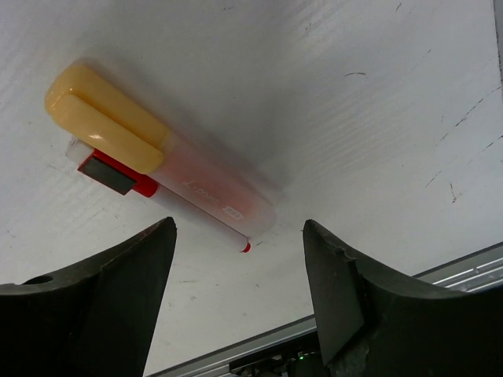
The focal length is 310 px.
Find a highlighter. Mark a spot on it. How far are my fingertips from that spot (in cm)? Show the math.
Where the fingertips would meet: pixel (238, 227), depth ≈ 14.9 cm
Highlighter: pixel (84, 105), depth ≈ 10.8 cm
Forward = object depth - fingertip depth = 10.8 - 14.9 = -4.1 cm
Right of the fingertips ≈ -5.3 cm
Down from the fingertips ≈ -4.8 cm
Total distance = sqrt(forward^2 + right^2 + down^2) = sqrt((-4.1)^2 + (-5.3)^2 + (-4.8)^2) = 8.2 cm
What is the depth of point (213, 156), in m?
0.149
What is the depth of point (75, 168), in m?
0.145
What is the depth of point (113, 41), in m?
0.109
